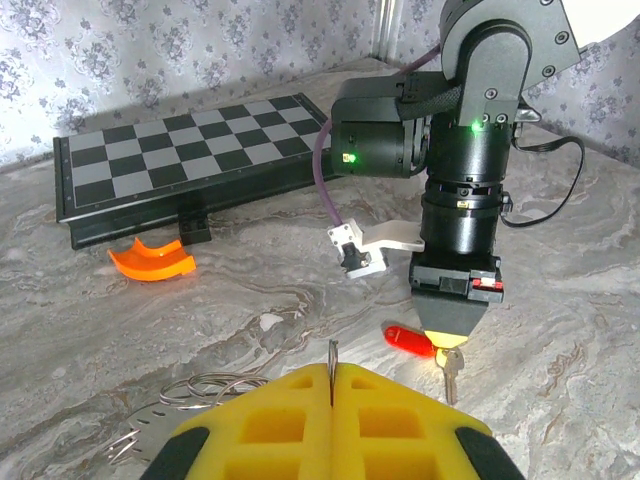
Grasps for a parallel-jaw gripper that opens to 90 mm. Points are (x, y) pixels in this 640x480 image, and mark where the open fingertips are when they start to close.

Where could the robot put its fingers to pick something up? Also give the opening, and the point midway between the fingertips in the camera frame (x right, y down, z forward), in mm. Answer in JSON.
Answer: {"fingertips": [[113, 280], [190, 248]], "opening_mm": 80, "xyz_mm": [-178, 24, 407]}

